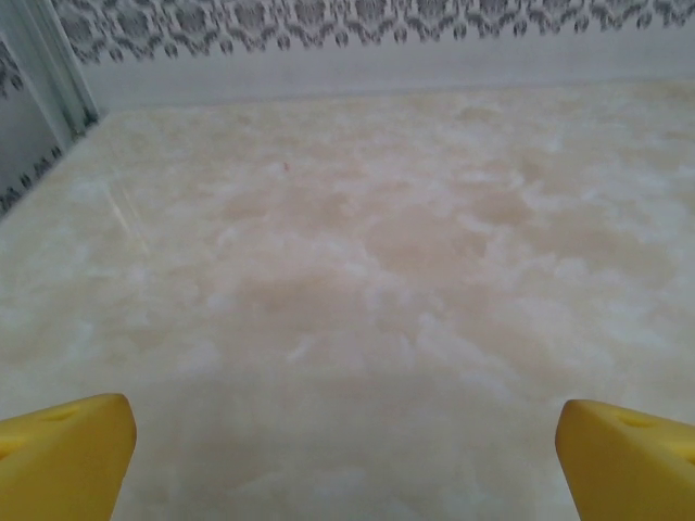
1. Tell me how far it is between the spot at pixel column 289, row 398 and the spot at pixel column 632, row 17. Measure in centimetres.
Approx. 48.9 cm.
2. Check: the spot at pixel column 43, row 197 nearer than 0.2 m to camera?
No.
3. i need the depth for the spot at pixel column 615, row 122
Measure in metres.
Approx. 0.355 m.
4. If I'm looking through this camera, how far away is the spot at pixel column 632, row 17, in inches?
Approx. 16.4 in.
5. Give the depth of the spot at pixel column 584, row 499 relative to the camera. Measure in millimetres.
Approx. 85 mm.
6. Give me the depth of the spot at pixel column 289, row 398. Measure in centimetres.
Approx. 18.8 cm.
